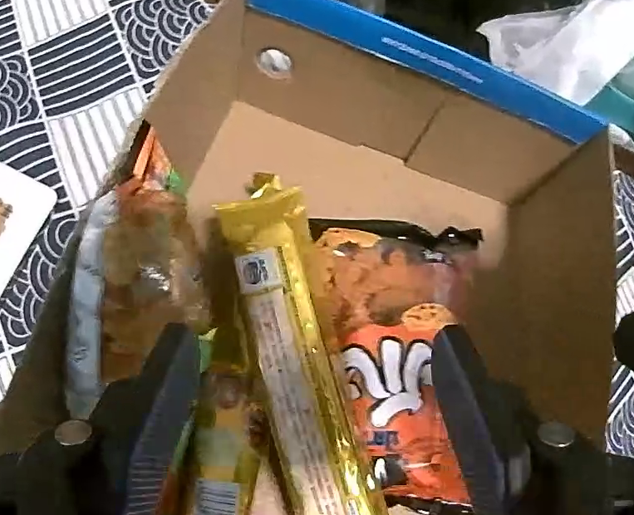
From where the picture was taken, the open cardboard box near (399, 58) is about 26.2 cm away.
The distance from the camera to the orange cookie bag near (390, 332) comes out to 24.8 cm.
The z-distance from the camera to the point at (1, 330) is 25.8 cm.
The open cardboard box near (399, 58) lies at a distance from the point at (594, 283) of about 15.9 cm.
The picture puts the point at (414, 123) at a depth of 30.8 cm.
